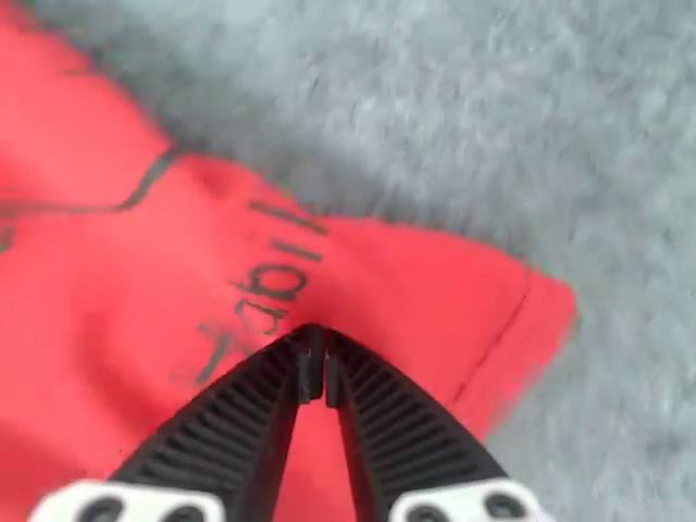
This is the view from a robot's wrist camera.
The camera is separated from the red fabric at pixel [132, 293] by 13 cm.
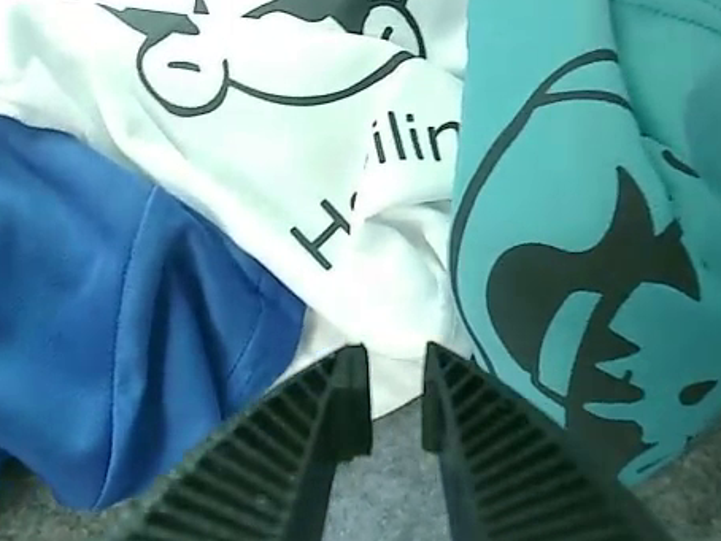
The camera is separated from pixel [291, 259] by 23 cm.
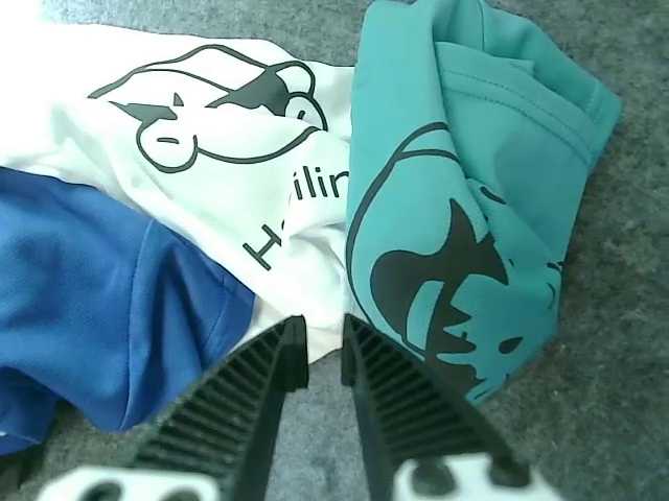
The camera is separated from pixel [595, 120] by 22 cm.
